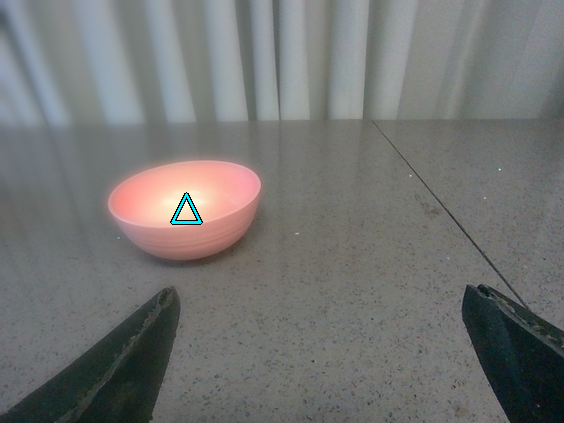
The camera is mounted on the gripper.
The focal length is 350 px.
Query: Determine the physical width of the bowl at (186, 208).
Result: 11.6 cm
